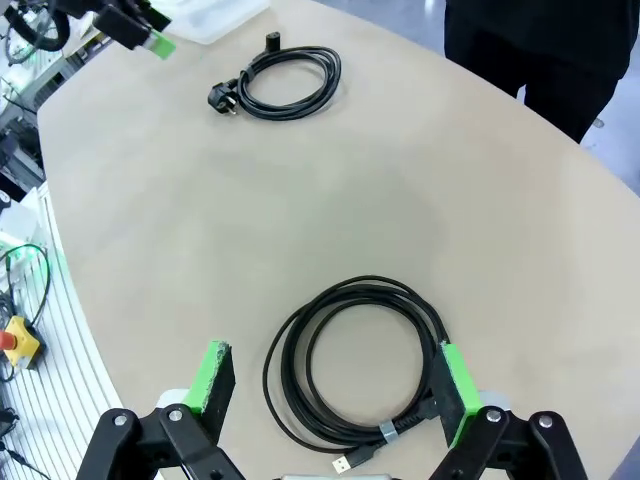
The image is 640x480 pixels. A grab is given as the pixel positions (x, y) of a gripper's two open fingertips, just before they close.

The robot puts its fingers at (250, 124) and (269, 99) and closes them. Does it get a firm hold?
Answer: Yes

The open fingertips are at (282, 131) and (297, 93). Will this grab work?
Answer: Yes

